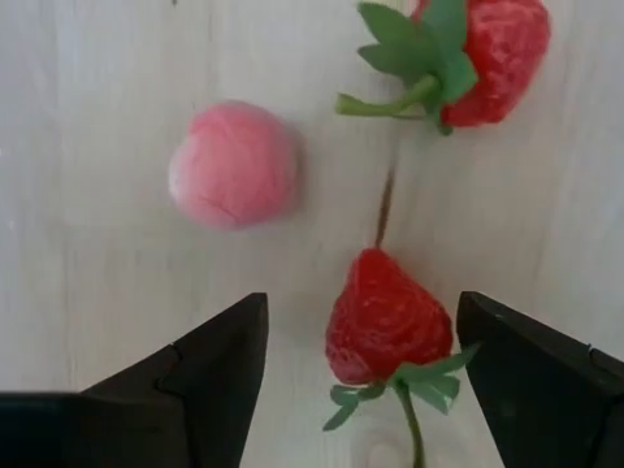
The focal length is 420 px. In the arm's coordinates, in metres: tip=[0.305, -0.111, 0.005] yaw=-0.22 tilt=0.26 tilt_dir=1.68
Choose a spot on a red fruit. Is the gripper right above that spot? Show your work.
Red fruit: at (389, 330)
Going straight down, the gripper lands at: (352, 311)
Offset right in the image ~ 0.008 m
Offset up in the image ~ 0.002 m
Image right, in the arm's axes = (cos(yaw), sin(yaw)) = (cos(-0.22), sin(-0.22)) = (0.976, -0.218)
Image up, in the arm's axes = (-sin(yaw), cos(yaw)) = (0.218, 0.976)
Move = offset right * image right + offset up * image up = 0.008 * (0.976, -0.218) + 0.002 * (0.218, 0.976) = (0.008, 0.000) m
Goal = tip + move = (0.305, -0.111) + (0.008, 0.000) = (0.313, -0.111) m
Length of the move = sqrt(0.008**2 + 0.000**2) = 0.008 m
Lined up (within 0.02 m)? 0.008 < 0.02, so yes
